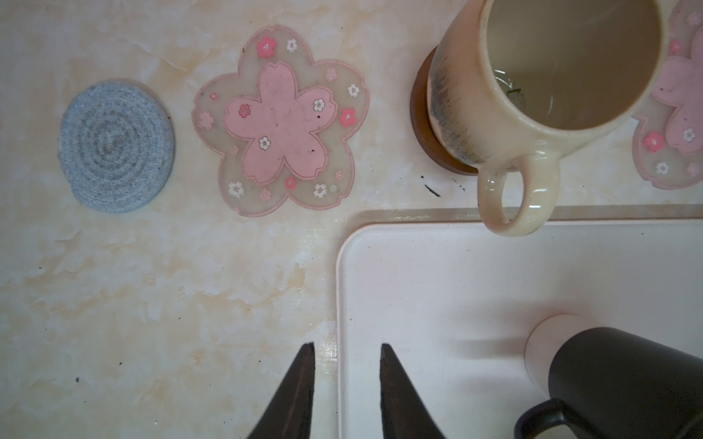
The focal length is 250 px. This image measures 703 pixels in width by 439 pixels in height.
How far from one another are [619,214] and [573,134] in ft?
0.519

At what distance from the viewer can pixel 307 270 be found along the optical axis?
0.218 meters

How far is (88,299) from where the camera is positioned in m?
0.227

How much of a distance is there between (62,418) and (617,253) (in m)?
0.513

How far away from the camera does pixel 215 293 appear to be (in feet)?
0.728

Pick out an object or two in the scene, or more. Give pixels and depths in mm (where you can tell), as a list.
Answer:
- cream cup (533, 96)
- grey crocheted coaster (114, 147): 218 mm
- brown wooden coaster (421, 128): 200 mm

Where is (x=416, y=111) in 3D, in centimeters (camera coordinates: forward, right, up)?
(20.1, 5.7, 7.9)

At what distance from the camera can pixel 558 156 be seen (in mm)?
125

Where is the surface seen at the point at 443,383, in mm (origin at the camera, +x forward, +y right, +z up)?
(212, 84, -135)

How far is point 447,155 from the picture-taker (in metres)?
0.199

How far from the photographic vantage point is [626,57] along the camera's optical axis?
0.119m

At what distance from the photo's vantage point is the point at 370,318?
0.700 ft

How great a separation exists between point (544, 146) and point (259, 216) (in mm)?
202

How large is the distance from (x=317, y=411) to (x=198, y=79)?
0.296 m

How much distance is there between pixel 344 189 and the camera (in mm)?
215
